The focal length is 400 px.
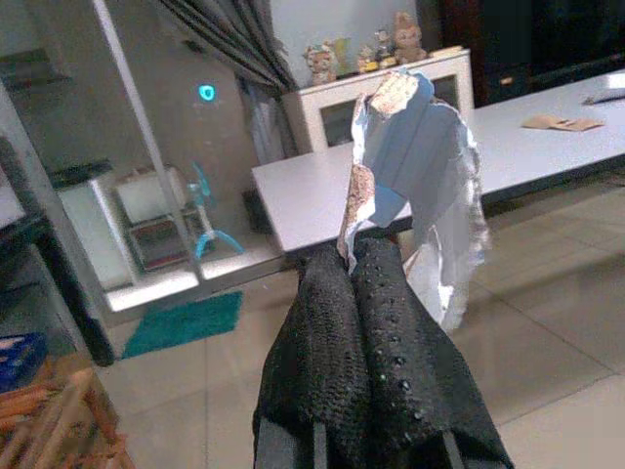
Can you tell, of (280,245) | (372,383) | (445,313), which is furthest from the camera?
(280,245)

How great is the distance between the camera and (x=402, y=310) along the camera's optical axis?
6.7 cm

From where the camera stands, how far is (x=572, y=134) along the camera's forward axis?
752 mm

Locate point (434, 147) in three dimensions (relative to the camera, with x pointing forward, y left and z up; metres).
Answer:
(0.123, -0.037, 0.026)

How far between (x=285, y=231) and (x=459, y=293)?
1.601 ft

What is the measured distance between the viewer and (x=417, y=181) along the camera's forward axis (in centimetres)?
13.3

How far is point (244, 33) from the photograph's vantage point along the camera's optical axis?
153.8 centimetres

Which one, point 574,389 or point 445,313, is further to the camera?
point 574,389

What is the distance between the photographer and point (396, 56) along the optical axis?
173.1 centimetres

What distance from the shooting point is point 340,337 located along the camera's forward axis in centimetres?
6.3

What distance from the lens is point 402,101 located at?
109 mm

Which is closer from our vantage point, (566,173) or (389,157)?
(389,157)

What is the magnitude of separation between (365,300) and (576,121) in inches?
36.86

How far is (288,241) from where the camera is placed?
0.557 metres

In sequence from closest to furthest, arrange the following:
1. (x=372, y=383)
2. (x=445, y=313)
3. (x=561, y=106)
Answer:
(x=372, y=383) < (x=445, y=313) < (x=561, y=106)

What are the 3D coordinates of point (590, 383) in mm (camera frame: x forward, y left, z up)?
(1008, -706, -389)

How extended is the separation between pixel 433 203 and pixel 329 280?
0.218 feet

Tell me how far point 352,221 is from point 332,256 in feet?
0.035

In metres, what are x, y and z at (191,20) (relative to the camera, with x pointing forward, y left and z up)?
(1.468, 0.454, 0.785)

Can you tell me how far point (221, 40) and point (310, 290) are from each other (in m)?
1.667

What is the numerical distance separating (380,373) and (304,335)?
0.014m

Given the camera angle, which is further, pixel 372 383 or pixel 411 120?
pixel 411 120

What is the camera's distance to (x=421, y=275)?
128mm
